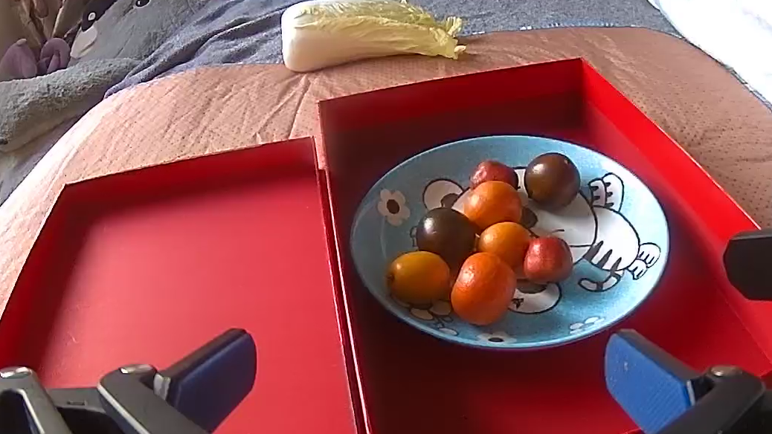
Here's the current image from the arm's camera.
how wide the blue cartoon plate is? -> 20 centimeters
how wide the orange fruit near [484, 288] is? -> 3 centimeters
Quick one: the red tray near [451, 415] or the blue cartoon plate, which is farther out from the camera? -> The blue cartoon plate
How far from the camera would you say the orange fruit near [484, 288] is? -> 30 centimeters
